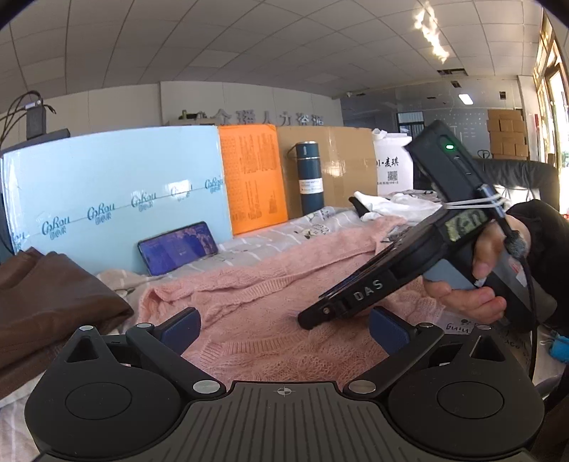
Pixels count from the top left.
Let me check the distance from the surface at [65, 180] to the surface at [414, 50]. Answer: I'd say 434.8 cm.
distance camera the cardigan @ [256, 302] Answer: It's about 28.6 cm away.
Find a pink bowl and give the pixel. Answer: There isn't a pink bowl in this view.
